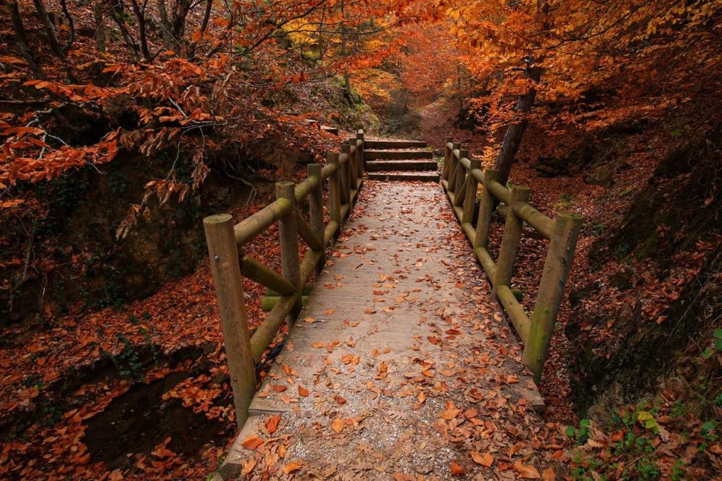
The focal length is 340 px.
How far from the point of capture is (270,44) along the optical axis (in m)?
7.22

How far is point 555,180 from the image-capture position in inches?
486

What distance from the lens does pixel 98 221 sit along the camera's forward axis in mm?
7380

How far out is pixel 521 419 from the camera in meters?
2.45

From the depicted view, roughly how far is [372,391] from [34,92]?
8.67m

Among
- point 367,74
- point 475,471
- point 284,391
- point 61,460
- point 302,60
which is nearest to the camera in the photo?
point 475,471

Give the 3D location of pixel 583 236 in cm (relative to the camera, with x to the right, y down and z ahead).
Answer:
(493, -9, 765)

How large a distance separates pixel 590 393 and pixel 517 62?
822cm

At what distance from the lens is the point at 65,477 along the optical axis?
176 inches

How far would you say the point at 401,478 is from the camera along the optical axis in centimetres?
208

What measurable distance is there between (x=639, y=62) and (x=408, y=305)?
5.83 metres

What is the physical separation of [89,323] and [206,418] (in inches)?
138

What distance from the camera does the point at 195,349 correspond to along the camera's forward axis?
263 inches

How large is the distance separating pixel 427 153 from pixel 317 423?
9.87m

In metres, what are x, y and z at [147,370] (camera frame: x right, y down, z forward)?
(-4.00, 2.43, 6.37)

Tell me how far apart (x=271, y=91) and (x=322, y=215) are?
6.22 meters

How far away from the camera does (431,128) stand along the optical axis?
63.8ft

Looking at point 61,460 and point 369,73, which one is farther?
point 369,73

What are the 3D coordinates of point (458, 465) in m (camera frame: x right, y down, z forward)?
(0.60, 1.39, 2.14)

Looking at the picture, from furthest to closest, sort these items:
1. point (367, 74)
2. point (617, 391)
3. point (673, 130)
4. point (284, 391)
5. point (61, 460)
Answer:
point (367, 74), point (673, 130), point (61, 460), point (617, 391), point (284, 391)

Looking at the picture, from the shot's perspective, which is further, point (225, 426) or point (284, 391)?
point (225, 426)

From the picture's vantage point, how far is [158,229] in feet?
25.9

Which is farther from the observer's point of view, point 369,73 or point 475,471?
point 369,73
